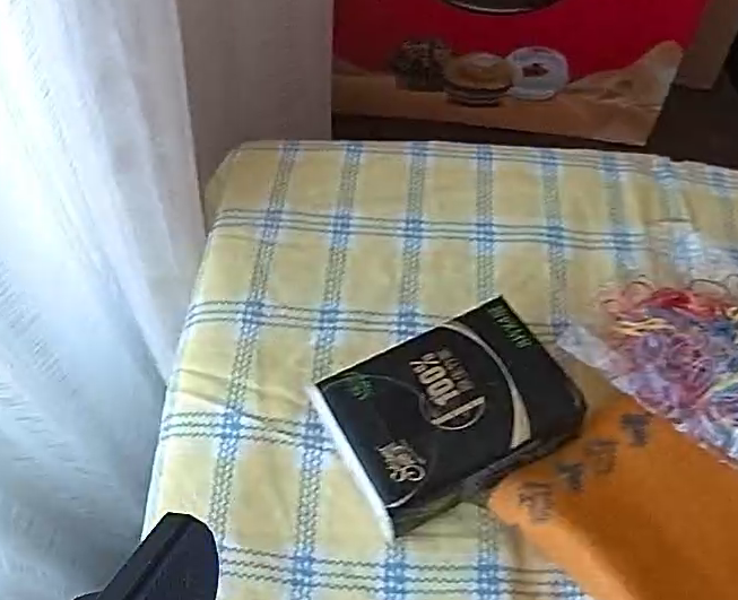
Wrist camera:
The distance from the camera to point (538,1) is 47 cm.
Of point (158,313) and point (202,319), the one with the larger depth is point (158,313).
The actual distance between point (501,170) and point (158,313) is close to 17 cm.
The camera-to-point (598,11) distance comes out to 47 cm.
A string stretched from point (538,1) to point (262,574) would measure 43 cm.
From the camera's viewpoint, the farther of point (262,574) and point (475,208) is point (475,208).
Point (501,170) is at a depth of 30 cm.
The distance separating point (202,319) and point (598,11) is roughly 38 cm.
